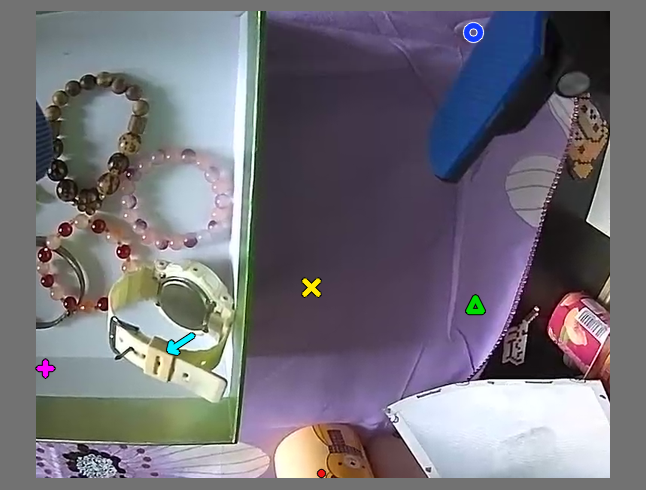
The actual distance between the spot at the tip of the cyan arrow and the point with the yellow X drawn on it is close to 10 cm.
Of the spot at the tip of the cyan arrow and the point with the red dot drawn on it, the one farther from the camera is the point with the red dot drawn on it.
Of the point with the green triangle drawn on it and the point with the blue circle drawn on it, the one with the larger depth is the point with the green triangle drawn on it.
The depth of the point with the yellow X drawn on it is 27 cm.
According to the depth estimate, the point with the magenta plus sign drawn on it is 23 cm from the camera.
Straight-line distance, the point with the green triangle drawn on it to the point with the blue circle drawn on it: 17 cm.
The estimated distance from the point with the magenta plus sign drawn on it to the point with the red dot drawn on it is 19 cm.
